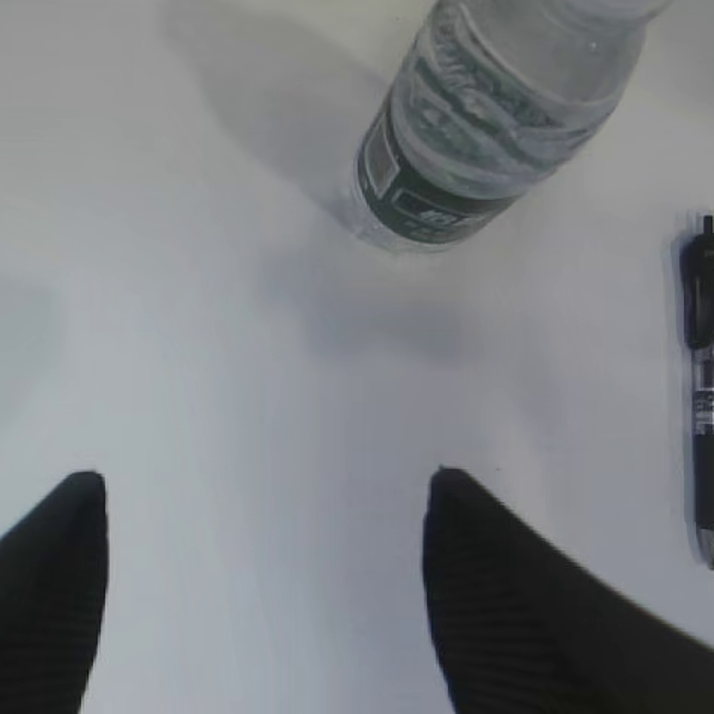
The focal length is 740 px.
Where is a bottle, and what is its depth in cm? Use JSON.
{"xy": [511, 78], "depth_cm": 18.1}
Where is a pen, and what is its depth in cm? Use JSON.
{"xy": [701, 259], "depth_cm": 30.1}
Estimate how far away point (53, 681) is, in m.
0.093
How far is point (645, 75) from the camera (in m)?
0.317
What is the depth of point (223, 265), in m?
0.294
